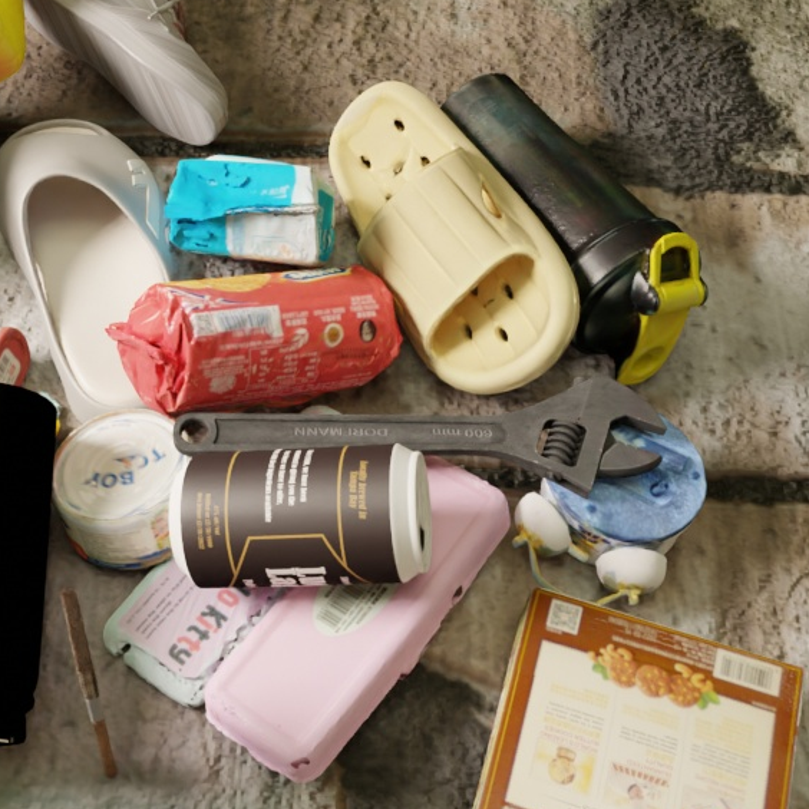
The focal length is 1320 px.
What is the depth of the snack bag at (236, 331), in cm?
77.8
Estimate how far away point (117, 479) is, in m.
0.729
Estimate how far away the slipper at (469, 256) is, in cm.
82.4
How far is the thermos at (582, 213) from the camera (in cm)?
84.3
